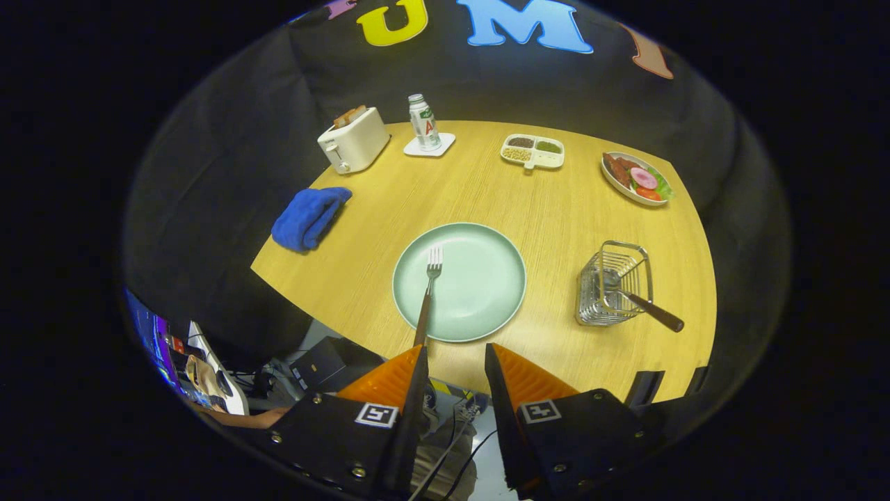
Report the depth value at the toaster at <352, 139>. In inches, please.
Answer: 19.1 inches or so.
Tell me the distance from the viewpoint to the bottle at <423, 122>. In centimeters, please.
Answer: The depth is 48.5 centimeters.
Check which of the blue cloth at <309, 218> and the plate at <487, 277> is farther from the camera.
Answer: The blue cloth, it's more distant.
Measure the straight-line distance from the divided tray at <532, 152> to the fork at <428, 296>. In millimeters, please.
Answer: Just about 474 millimeters.
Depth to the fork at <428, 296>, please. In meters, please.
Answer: That's 0.322 meters.
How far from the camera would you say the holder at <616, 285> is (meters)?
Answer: The holder at <616, 285> sits about 0.274 meters away.
